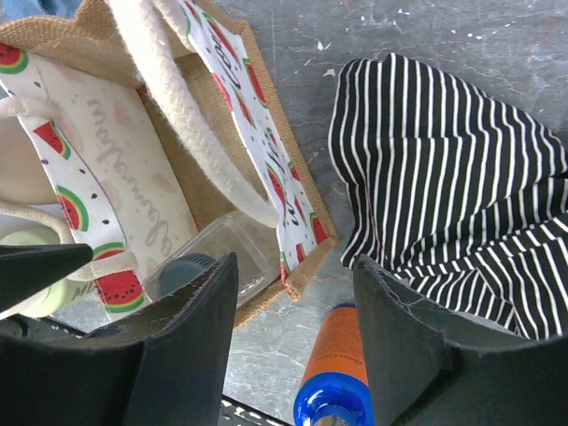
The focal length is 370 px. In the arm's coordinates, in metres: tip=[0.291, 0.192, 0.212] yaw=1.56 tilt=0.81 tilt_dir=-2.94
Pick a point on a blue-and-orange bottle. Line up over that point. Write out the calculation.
Blue-and-orange bottle: at (333, 411)
Where the gripper would land: (340, 221)
Offset right in the image ≈ 0.010 m
Offset up in the image ≈ -0.103 m
Image right, in the arm's axes = (cos(yaw), sin(yaw)) = (cos(1.56), sin(1.56)) = (0.011, 1.000)
Image up, in the arm's axes = (-sin(yaw), cos(yaw)) = (-1.000, 0.011)
Move = offset right × image right + offset up × image up = 0.010 × (0.011, 1.000) + (-0.103) × (-1.000, 0.011) = (0.103, 0.009) m
Target = tip + move = (0.291, 0.192) + (0.103, 0.009) = (0.394, 0.201) m
Length of the move = √(0.103² + 0.009²) = 0.103 m
Lined up already (within 0.02 m)? 0.103 ≥ 0.02, so no
